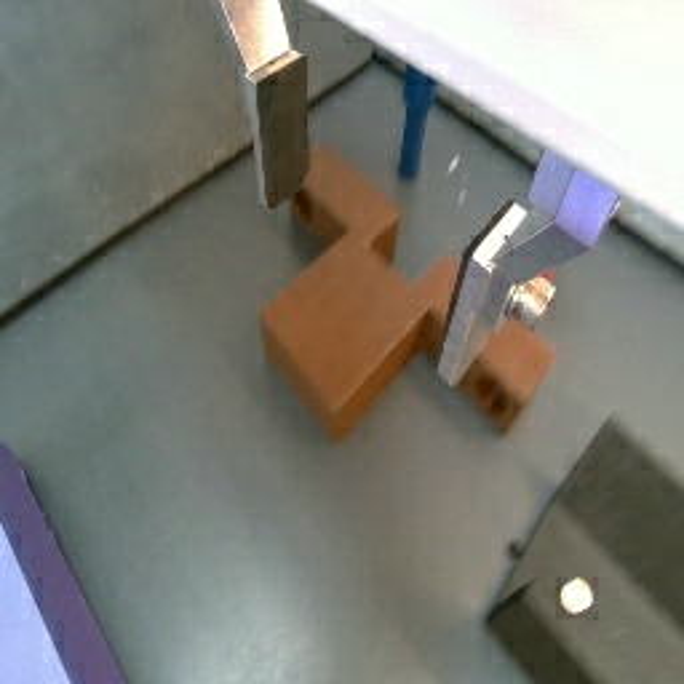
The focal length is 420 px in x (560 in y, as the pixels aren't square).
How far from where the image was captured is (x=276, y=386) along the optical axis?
23.7 centimetres

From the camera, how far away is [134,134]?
27.7cm

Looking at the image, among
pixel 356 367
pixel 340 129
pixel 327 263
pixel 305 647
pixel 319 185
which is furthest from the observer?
pixel 340 129

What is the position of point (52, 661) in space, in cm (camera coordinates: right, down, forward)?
(-8.7, 7.3, 12.8)

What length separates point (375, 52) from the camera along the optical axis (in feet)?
1.28

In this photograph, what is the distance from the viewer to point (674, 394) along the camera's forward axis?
0.24 meters

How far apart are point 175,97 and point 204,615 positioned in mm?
249

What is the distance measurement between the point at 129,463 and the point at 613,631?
0.23 m

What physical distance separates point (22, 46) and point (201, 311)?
0.15m

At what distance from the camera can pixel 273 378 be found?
239 millimetres

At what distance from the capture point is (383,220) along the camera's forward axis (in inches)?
10.02

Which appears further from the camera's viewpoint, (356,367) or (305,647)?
(356,367)

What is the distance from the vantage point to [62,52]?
0.827 ft

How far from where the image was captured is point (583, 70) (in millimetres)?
61

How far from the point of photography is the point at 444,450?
0.22m

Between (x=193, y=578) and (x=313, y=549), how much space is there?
0.183 ft

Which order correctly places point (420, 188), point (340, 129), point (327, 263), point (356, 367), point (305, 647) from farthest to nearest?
point (340, 129) → point (420, 188) → point (327, 263) → point (356, 367) → point (305, 647)

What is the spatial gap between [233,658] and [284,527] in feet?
0.15

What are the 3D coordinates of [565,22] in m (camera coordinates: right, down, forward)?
(0.034, -0.036, 0.061)

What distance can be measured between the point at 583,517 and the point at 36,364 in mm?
298

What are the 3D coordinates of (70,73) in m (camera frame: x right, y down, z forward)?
(-0.162, -0.125, 0.255)

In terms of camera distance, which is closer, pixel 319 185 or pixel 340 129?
pixel 319 185

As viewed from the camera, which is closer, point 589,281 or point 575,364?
point 575,364
